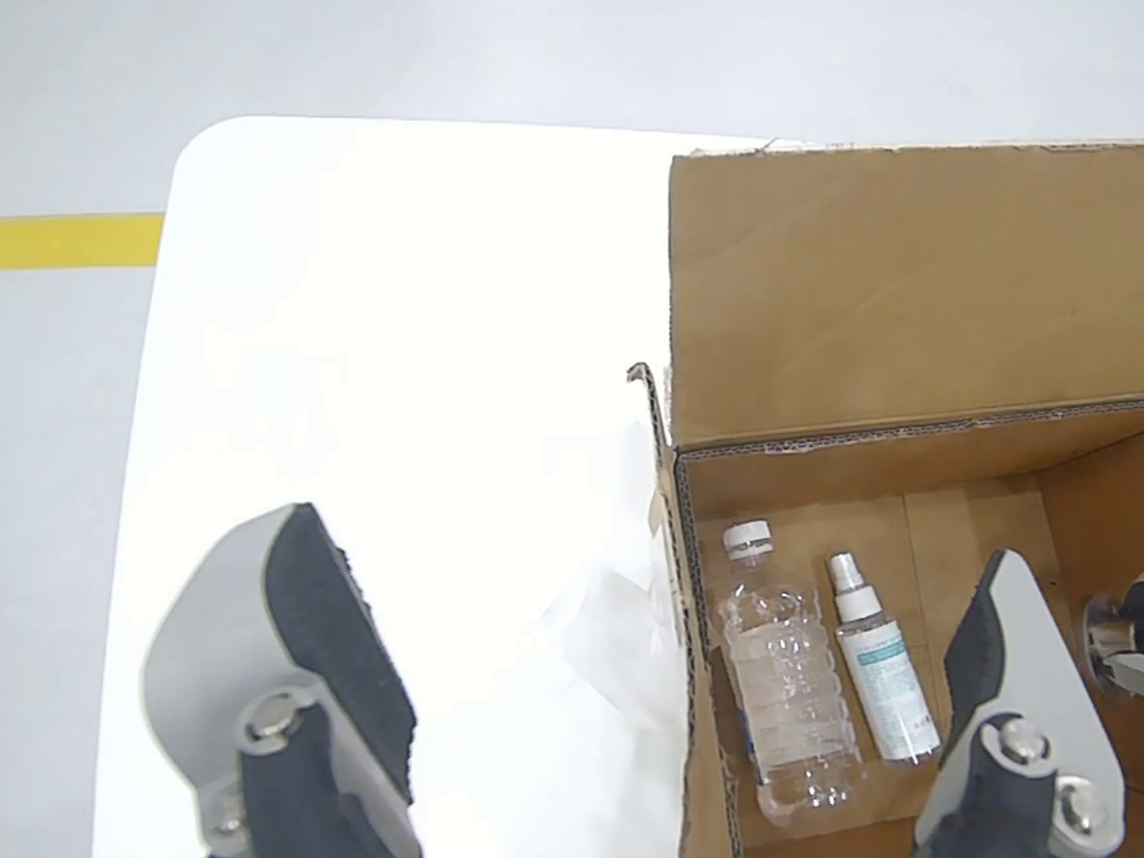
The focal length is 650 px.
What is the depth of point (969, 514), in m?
0.47
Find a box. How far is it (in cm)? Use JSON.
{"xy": [926, 361], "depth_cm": 28.2}
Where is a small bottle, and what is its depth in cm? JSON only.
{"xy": [872, 644], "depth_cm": 41.5}
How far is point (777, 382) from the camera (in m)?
0.28
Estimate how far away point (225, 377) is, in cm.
43.8
